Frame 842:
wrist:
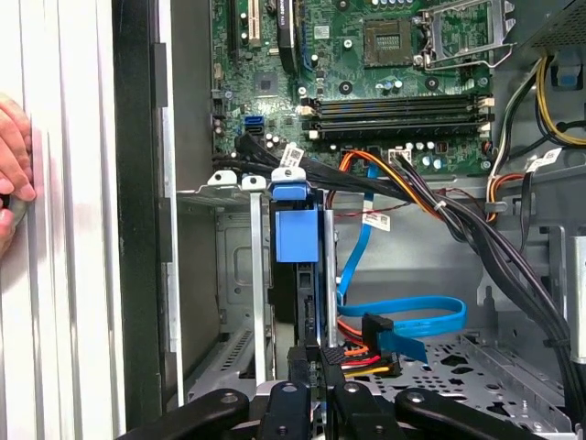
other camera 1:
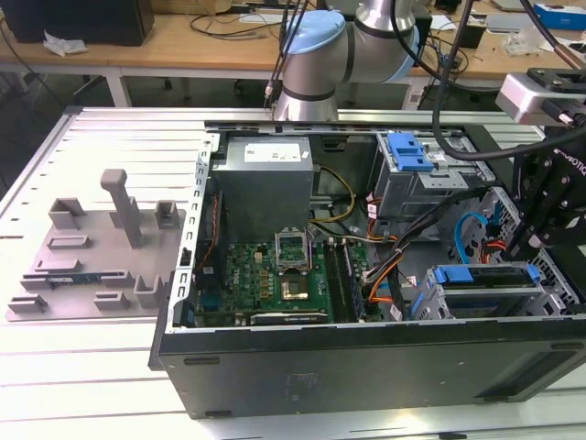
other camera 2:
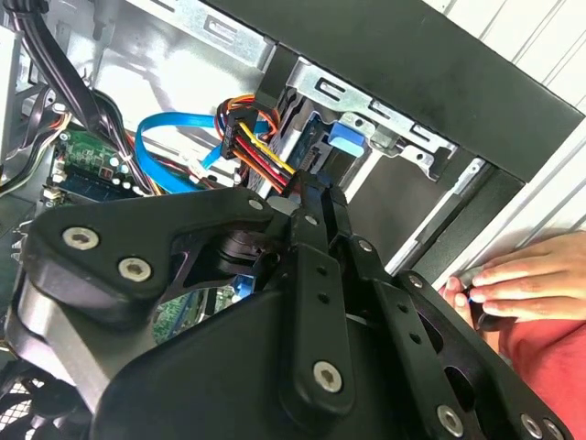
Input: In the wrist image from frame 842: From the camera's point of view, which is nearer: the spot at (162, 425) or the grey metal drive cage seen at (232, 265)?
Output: The spot at (162, 425) is nearer the lens.
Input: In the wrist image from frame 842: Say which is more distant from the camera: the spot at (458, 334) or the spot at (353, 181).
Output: The spot at (458, 334) is further away.
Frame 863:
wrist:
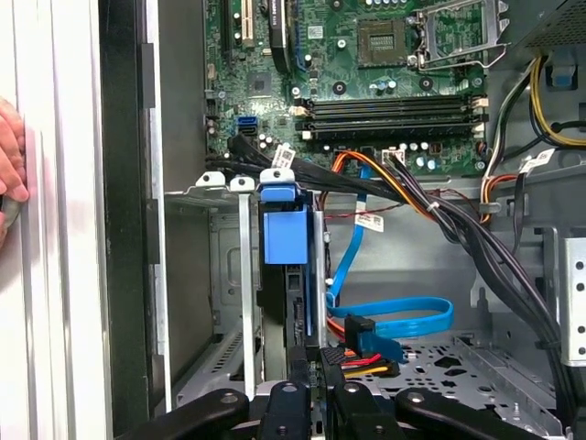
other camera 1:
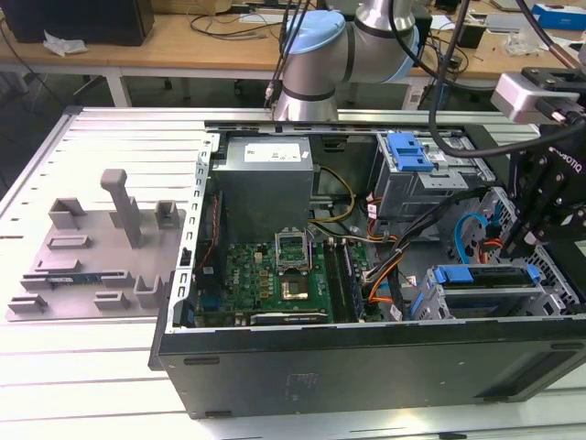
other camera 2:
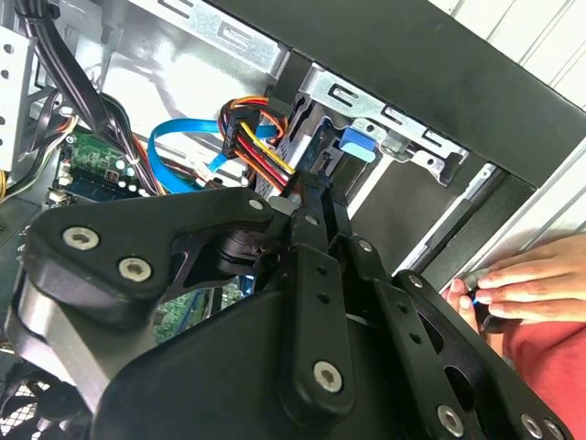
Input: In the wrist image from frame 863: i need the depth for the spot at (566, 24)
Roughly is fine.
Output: It's 25 cm away.
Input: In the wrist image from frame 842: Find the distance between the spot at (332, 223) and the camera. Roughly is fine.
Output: Approximately 19 cm.
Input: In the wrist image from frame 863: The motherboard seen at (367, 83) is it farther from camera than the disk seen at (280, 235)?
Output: Yes.
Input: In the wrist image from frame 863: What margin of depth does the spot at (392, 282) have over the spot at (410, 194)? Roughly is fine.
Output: My estimate is 7 cm.
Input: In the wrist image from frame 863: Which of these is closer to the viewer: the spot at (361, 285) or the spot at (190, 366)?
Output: That would be the spot at (190, 366).
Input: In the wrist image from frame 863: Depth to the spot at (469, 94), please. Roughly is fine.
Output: About 30 cm from the camera.
